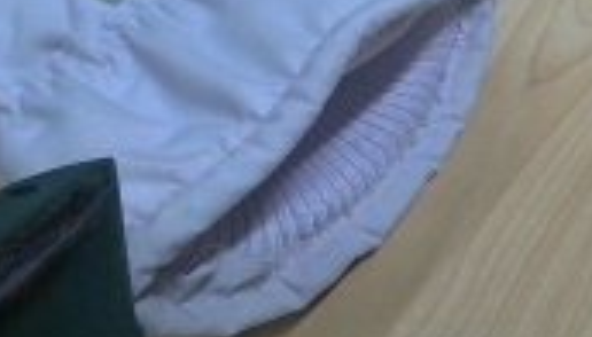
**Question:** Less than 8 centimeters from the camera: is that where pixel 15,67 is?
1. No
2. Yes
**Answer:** 1

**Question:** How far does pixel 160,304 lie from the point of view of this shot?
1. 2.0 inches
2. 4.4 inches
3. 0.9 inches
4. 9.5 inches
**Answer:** 2

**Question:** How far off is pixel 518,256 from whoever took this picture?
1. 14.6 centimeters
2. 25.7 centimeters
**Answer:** 1

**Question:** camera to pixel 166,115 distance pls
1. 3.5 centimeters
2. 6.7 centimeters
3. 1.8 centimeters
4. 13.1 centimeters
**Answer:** 4

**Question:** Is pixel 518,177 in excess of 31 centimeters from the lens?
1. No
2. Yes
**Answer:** 1

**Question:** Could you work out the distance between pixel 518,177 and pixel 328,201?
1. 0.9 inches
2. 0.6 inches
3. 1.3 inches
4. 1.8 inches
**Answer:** 4

